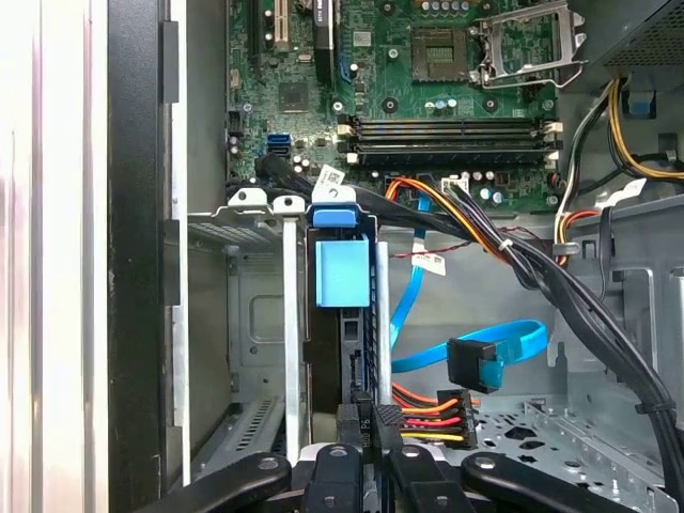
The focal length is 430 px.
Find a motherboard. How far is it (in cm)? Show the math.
Location: (361, 88)
Edges: (228, 107), (555, 107)
Apparent size = 555 - 228 = 327 px
Actual size ≈ 24.2 cm
Depth = focal length × actual size / apparent size = 430 × 24.2 / 327 = 31.8 cm
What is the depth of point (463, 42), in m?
0.313
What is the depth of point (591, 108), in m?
0.321
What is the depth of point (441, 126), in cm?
30.6
